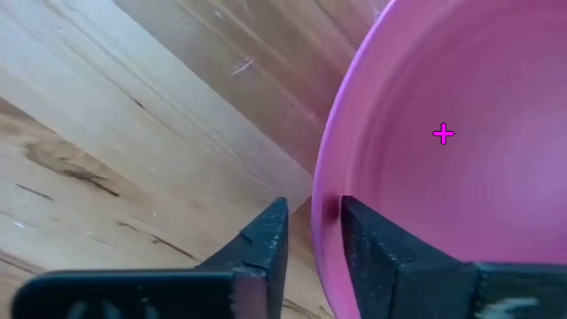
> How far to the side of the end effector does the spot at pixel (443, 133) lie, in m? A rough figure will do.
right by 0.05
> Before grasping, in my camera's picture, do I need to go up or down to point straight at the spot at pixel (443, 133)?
up
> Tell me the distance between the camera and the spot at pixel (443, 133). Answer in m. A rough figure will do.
0.11
